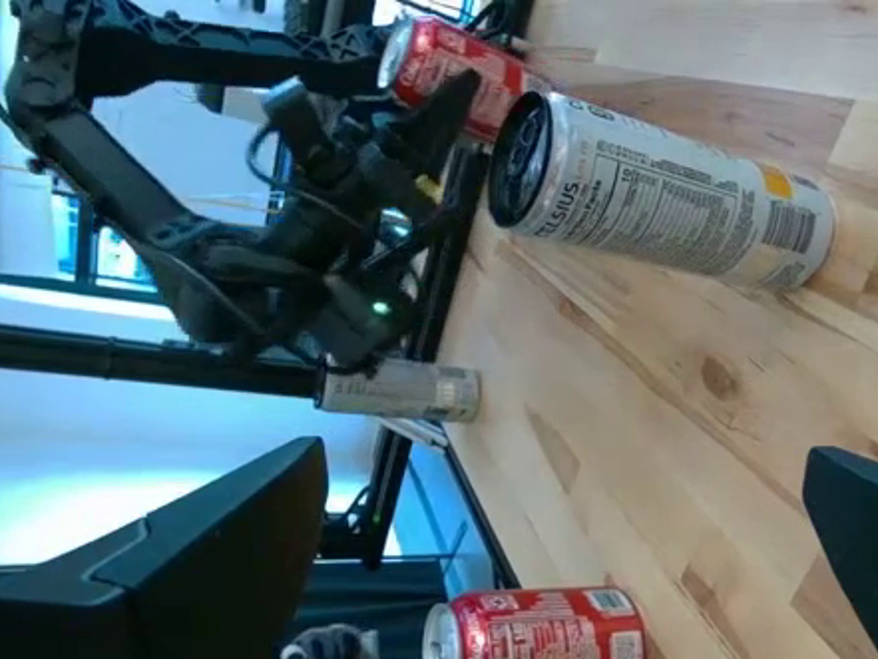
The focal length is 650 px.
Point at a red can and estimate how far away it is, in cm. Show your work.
Pixel: (532, 650)
Edge pixels: (424, 654), (643, 648)
Size in the image = √((643 - 424)² + (654 - 648)²) = 219 px
True size ≈ 12.8 cm
Distance = focal length · true size / size in the image = 650 · 12.8 / 219 = 38.0 cm
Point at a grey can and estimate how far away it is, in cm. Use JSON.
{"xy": [612, 186], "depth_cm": 25.0}
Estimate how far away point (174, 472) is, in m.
3.17
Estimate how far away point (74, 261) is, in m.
2.92
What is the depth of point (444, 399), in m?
0.66
